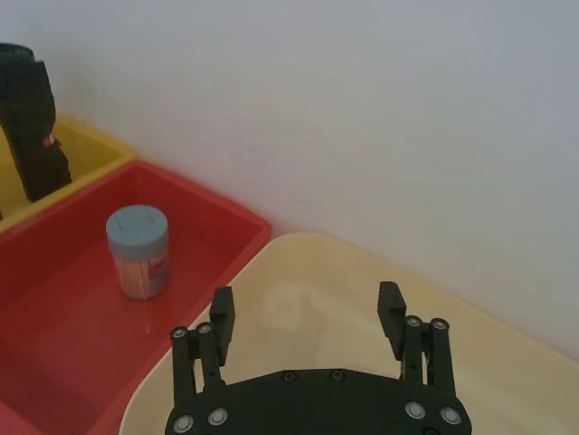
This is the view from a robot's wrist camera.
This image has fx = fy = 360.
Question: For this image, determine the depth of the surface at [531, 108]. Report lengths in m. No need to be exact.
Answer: About 0.22 metres

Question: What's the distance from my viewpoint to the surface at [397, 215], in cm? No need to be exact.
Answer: About 30 centimetres

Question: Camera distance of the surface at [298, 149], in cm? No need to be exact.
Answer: About 30 centimetres

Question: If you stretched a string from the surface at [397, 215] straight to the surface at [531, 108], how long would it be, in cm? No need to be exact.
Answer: About 12 centimetres

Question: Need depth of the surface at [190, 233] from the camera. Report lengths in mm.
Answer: About 398 millimetres

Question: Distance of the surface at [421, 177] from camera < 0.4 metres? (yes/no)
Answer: Yes

